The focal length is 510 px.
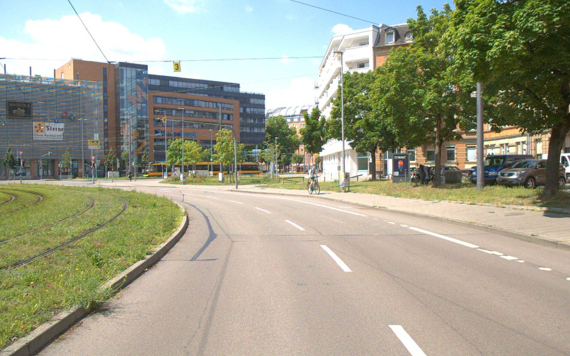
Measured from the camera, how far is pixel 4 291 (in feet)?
19.9

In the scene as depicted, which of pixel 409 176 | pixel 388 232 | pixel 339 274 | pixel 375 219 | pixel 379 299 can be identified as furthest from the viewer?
pixel 409 176

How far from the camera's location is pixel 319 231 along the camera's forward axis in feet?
46.7

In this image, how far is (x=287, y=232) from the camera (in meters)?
13.9

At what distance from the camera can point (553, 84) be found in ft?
62.0

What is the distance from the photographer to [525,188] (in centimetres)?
2449

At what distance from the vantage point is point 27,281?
644 centimetres

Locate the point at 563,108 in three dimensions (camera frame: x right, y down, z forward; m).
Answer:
(9.95, -2.37, 18.04)

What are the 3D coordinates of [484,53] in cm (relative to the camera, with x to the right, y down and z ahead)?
(539, -320, 1361)

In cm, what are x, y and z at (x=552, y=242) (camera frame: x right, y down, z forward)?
(599, 137, 1131)

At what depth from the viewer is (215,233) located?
13489 mm

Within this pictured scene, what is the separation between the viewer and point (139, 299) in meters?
6.32

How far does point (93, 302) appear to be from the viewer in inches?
215

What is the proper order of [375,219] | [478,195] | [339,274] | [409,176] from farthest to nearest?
[409,176] → [478,195] → [375,219] → [339,274]

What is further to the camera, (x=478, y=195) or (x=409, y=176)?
(x=409, y=176)

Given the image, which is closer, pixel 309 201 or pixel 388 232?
pixel 388 232

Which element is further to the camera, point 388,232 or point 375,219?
point 375,219

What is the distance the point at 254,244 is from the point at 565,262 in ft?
20.2

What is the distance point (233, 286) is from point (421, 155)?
59.3m

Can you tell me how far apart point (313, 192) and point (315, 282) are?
28.4m

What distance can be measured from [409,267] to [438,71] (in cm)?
2286

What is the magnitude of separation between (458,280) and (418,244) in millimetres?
3997

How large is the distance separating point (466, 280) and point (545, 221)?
8.08m
